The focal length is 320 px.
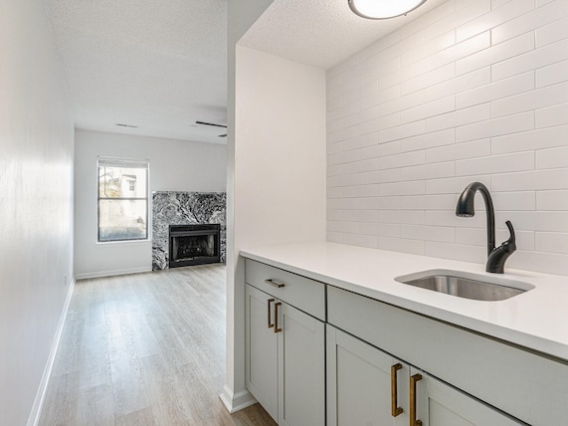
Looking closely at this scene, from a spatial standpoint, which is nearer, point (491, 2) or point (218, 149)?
point (491, 2)

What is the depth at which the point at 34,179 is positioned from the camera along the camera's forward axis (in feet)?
6.11

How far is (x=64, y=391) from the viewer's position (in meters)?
2.09

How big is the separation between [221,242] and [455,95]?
558cm

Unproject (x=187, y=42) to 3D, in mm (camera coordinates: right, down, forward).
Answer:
(-761, -1351, 2542)

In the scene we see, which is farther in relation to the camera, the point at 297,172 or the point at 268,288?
the point at 297,172

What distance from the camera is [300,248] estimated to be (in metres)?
1.94

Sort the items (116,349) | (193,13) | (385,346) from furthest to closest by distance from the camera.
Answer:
1. (116,349)
2. (193,13)
3. (385,346)

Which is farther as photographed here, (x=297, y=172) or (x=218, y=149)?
(x=218, y=149)

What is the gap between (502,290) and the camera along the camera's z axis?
1148 millimetres

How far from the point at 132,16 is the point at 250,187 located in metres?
1.46

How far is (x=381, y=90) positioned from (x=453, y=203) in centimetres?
80

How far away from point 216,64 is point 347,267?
2.44 m

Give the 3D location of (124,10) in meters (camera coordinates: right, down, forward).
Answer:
(-1.05, -1.34, 2.14)

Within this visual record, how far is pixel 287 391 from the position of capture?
153 cm

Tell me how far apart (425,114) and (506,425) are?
1368 mm

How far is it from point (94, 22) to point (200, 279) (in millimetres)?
3760

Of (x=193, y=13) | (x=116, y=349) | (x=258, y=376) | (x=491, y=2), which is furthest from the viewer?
(x=116, y=349)

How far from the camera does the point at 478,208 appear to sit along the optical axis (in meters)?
1.40

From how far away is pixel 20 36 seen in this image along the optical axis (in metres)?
1.51

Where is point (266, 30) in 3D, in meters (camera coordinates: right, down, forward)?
(-0.10, -1.02, 1.78)

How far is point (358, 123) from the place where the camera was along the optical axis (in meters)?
2.02

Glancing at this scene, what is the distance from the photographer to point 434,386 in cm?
86
